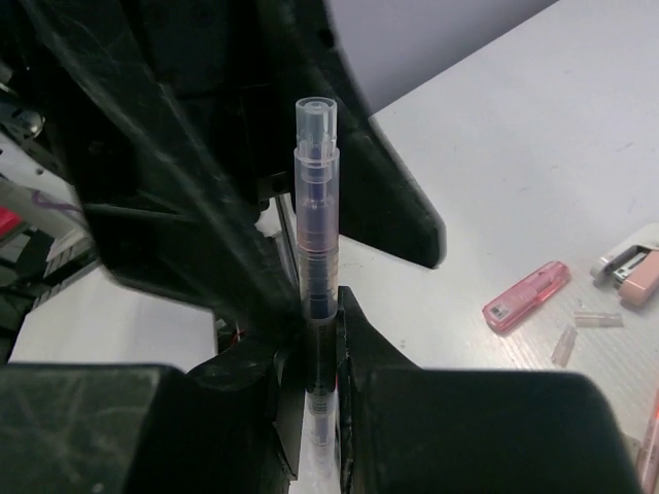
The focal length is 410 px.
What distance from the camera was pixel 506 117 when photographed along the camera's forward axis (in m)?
0.507

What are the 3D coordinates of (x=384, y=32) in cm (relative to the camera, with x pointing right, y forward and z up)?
(7.1, 62.1, 32.8)

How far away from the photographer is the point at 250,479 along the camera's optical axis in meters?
0.068

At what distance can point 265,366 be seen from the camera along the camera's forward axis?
7.7 centimetres

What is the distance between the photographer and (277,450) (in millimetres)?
78

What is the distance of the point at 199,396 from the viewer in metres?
0.043

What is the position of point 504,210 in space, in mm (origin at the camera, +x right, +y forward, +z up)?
(176, 430, 36)

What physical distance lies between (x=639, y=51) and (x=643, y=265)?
0.310m

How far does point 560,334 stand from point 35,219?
1.081 meters

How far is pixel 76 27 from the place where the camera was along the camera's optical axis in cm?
9.3

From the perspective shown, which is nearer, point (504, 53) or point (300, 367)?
point (300, 367)

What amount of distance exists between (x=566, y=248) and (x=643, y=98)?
205mm

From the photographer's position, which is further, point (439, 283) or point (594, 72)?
point (594, 72)

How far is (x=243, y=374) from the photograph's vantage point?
0.071 metres

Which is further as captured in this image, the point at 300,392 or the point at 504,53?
the point at 504,53

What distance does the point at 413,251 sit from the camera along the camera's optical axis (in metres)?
0.113

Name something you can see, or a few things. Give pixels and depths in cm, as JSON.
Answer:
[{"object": "grey pen", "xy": [317, 205], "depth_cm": 9.2}]

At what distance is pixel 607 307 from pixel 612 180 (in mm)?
138
